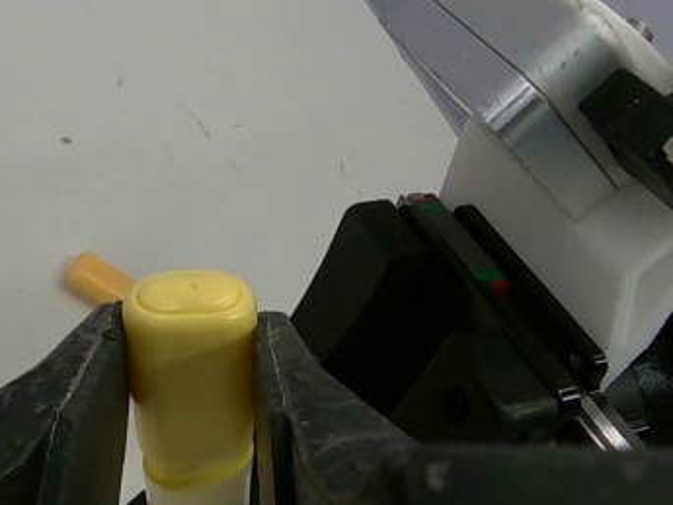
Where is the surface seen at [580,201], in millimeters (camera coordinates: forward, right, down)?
(144, 43, -9)

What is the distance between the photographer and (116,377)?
116 millimetres

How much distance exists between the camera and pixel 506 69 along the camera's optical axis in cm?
12.5

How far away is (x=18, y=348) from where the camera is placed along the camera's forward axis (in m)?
0.408

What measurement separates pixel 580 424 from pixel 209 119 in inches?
18.55

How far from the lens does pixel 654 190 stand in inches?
5.13

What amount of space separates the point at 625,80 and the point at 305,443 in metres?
0.076

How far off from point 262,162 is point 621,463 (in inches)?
22.02

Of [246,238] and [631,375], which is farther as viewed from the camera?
[246,238]

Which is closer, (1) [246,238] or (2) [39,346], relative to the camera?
(2) [39,346]

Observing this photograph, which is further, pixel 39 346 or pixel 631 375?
pixel 39 346

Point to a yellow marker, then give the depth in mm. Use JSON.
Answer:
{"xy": [192, 351], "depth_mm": 128}

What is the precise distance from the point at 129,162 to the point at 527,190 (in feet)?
1.301

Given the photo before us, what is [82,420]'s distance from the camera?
0.292ft

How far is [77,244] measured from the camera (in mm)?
460

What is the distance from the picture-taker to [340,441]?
8.4cm

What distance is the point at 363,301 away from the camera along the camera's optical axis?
6.61 inches

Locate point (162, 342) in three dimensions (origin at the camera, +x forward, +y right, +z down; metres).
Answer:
(0.126, -0.029, 0.015)
